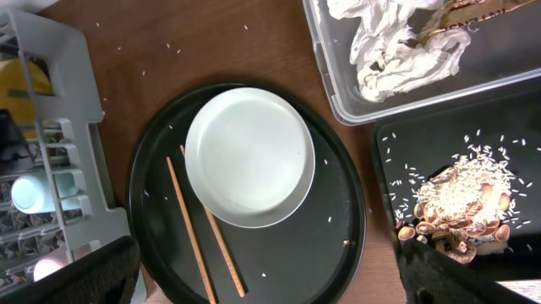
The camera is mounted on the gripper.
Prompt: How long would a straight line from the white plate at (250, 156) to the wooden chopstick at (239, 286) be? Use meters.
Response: About 0.193 m, straight-line.

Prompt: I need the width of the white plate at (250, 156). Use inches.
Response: My estimate is 7.1 in.

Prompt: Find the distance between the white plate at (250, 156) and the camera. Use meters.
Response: Estimated at 0.381 m.

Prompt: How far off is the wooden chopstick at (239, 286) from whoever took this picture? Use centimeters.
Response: Around 40.0 cm.

